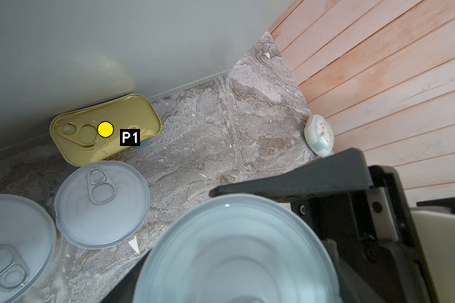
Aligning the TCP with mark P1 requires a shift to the left.
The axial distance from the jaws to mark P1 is 13.7 cm.
